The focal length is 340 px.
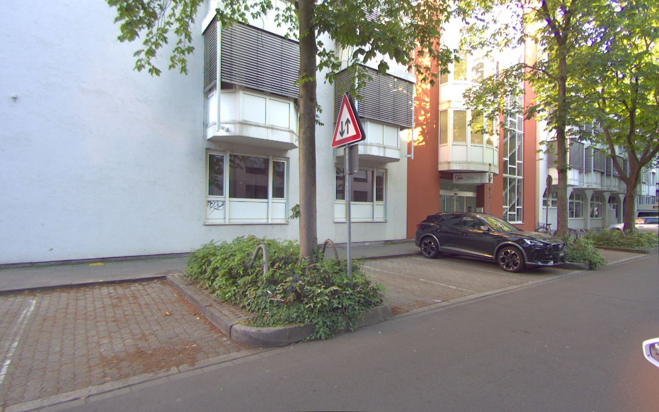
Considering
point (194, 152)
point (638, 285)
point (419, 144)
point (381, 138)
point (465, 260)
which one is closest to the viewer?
point (638, 285)

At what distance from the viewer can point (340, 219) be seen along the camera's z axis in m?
12.8

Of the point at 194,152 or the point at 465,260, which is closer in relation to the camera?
the point at 194,152

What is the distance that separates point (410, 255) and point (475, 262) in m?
1.95

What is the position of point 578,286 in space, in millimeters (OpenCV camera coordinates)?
(5164, 1571, 7075)

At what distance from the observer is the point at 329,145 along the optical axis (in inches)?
214

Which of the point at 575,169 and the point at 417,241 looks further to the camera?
the point at 575,169

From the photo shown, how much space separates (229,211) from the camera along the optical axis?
10341 millimetres

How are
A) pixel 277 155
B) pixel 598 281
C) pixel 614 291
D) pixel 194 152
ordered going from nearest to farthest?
pixel 614 291, pixel 598 281, pixel 194 152, pixel 277 155

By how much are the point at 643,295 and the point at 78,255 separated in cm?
1193

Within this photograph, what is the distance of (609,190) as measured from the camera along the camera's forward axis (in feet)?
107

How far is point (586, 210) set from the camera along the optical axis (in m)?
28.9

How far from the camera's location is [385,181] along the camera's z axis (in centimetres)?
1424

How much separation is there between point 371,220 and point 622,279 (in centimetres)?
791

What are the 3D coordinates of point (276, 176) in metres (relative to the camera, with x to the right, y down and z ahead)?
(-2.27, -1.27, 13.90)

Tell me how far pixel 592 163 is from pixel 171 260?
30122mm

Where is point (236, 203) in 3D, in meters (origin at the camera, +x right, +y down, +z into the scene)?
(-2.94, -0.14, 10.46)

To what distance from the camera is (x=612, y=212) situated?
113 ft

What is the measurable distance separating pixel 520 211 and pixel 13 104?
80.4 ft

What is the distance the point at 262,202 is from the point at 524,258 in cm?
773

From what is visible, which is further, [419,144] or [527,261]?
[419,144]

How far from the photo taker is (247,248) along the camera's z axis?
5.72m

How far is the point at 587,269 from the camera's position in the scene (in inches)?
366
